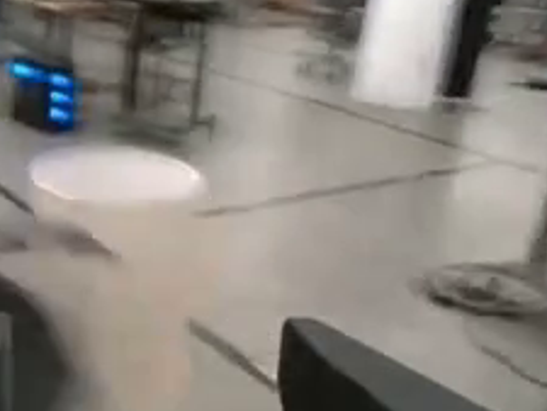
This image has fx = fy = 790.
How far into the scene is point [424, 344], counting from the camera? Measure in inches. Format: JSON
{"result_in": 134.3}
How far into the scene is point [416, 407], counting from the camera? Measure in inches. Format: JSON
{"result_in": 3.2}
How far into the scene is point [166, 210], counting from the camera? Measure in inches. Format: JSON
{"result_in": 26.8}
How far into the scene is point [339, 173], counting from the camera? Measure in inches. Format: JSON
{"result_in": 209.2}
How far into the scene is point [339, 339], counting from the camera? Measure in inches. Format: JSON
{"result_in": 3.9}
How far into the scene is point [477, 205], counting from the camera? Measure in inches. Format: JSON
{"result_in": 204.0}
